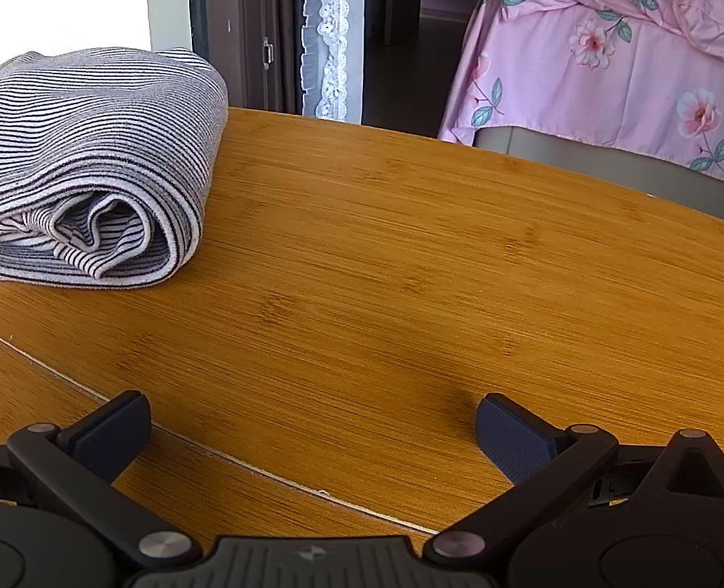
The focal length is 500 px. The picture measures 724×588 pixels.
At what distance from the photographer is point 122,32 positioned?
46.8cm

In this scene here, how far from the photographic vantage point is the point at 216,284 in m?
0.207

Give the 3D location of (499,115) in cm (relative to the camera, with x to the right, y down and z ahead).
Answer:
(32.2, -40.5, 107.0)

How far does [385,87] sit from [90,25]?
5.984 feet

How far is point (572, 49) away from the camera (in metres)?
0.925

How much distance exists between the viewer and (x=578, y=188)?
0.296m

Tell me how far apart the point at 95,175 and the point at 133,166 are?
16mm

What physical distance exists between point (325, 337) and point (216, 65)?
512mm

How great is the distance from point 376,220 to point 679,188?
114.5 centimetres

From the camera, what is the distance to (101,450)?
0.096m

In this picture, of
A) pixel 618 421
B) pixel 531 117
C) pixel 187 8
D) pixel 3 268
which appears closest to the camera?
pixel 618 421

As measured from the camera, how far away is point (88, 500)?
6.2cm

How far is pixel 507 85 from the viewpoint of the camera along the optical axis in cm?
102.4

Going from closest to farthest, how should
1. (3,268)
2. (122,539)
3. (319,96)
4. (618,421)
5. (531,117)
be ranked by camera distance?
(122,539), (618,421), (3,268), (319,96), (531,117)

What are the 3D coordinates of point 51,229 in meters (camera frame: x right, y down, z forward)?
(-0.124, -0.026, 0.172)

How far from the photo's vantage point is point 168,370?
0.170 metres

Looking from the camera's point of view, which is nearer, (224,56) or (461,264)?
(461,264)

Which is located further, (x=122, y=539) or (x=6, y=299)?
(x=6, y=299)

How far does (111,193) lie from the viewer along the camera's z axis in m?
0.173

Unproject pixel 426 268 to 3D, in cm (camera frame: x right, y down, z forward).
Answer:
(2.9, -1.1, 22.5)

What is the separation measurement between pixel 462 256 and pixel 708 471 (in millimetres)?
170

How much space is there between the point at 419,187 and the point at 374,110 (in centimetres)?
172.7

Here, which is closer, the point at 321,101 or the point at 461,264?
the point at 461,264
